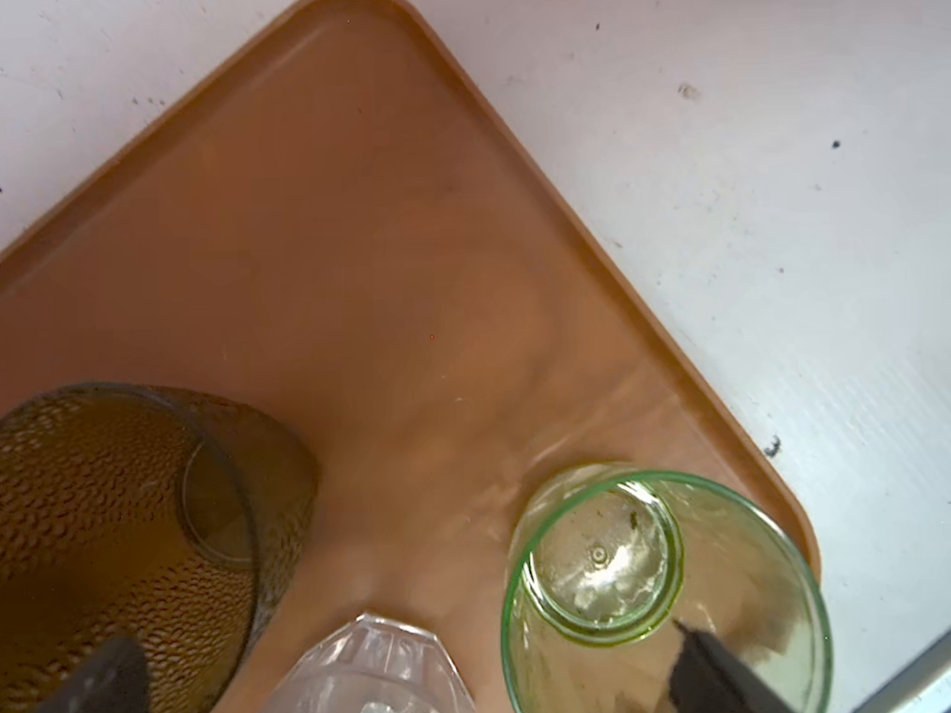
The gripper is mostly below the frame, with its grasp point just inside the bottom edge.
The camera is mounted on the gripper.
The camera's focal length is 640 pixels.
### Determine if the orange-brown rectangular tray located at (x=323, y=255) is positioned left of the end effector.
Yes

### In the approach direction, what's the distance between the fingertips and the orange-brown rectangular tray located at (x=323, y=255)? Reply in plain English.
Still 16.3 cm.

